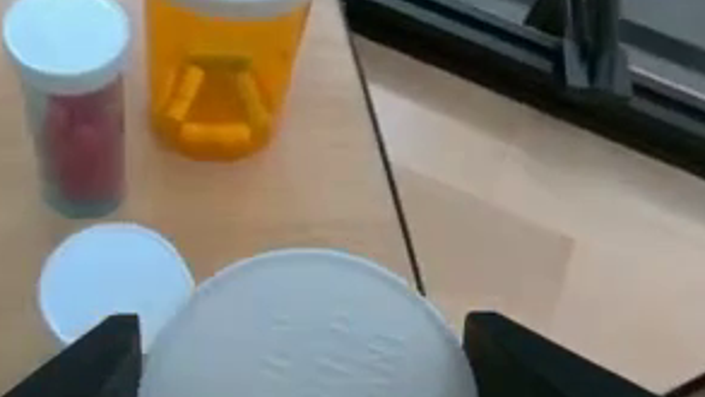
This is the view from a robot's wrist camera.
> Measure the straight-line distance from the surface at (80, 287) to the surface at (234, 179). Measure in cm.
9.5 centimeters or so.
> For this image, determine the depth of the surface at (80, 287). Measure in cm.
Roughly 12.8 centimeters from the viewpoint.
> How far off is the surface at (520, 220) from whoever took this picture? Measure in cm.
29.2 centimeters.
